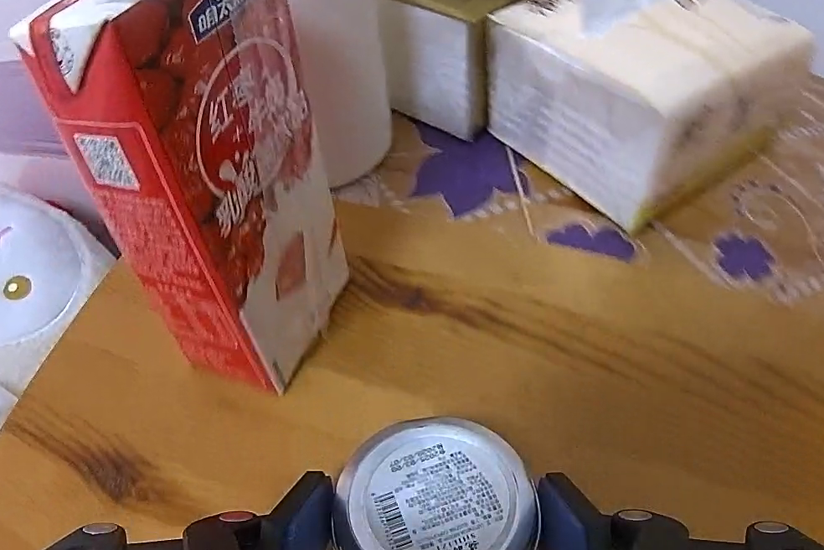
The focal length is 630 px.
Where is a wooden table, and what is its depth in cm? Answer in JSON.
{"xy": [649, 393], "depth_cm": 18.9}
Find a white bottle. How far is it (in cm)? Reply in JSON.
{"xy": [338, 40], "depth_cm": 19.9}
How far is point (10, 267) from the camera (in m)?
0.320
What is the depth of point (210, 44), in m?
0.114
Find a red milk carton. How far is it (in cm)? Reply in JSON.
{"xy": [205, 166], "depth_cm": 12.8}
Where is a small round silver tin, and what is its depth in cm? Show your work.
Location: (434, 509)
Endpoints: (332, 518), (538, 518)
Size in pixels = 538 - 332 = 206 px
True size ≈ 4.5 cm
Depth = focal length · true size / size in pixels = 630 · 4.5 / 206 = 13.8 cm
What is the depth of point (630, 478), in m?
0.173
